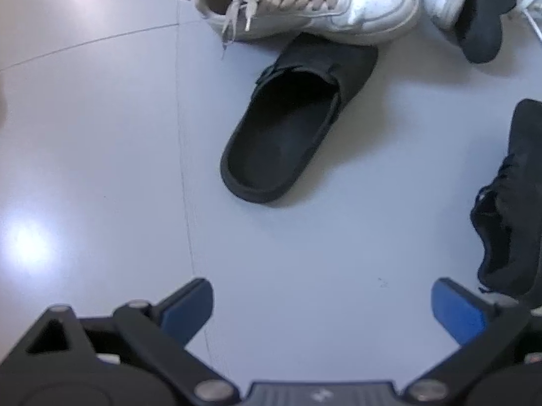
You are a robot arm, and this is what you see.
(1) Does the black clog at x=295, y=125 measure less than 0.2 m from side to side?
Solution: Yep.
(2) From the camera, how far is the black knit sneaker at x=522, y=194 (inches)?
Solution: Maybe 16.0 in.
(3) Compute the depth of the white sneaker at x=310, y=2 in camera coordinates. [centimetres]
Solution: Somewhere near 36.6 cm.
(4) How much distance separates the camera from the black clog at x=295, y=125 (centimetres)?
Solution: Looks like 42.8 cm.
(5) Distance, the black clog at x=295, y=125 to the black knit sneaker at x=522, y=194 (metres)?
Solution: 0.295 m
